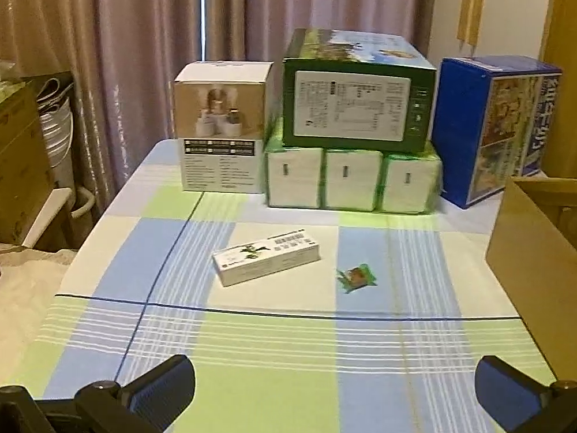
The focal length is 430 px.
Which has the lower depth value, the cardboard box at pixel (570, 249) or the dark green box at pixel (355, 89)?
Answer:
the cardboard box
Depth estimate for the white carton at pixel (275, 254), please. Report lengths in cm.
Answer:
around 51.2 cm
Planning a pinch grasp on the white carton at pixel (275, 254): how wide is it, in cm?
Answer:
around 4.5 cm
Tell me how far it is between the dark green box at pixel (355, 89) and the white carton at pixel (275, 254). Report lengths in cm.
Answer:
around 23.8 cm
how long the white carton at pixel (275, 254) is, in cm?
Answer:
around 12.8 cm
